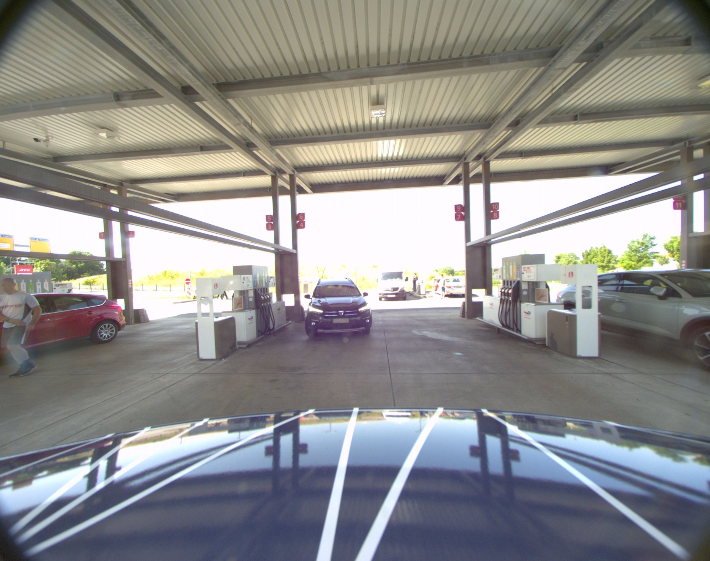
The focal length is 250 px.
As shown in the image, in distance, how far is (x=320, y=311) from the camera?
249 inches

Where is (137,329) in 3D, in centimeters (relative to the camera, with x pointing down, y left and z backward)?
(181, 870, -989)

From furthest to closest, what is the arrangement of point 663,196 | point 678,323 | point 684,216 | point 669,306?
point 684,216, point 669,306, point 678,323, point 663,196

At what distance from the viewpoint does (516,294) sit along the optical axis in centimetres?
586

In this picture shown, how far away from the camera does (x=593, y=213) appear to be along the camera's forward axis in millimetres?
3564

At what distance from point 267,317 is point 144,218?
432cm

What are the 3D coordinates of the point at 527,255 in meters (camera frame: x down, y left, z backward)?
(-3.68, -23.00, -33.50)

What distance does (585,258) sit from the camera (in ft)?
110

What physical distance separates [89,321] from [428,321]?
1017 centimetres

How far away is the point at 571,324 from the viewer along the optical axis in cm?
429

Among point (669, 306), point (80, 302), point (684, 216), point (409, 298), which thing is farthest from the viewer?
point (409, 298)

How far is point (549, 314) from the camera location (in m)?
5.16

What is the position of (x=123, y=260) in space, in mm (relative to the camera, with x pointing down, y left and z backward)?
(-888, 9209, -9873)

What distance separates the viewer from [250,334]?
608 cm

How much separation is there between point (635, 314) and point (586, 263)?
38201mm

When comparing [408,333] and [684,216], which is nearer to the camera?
[408,333]

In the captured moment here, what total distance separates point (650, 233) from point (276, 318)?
4002 cm

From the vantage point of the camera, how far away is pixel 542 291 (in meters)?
5.65

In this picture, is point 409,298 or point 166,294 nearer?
point 409,298

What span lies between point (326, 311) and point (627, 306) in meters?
6.14

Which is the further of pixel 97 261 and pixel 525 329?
pixel 97 261

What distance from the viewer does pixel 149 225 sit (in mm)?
3320

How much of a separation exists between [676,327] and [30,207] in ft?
28.9
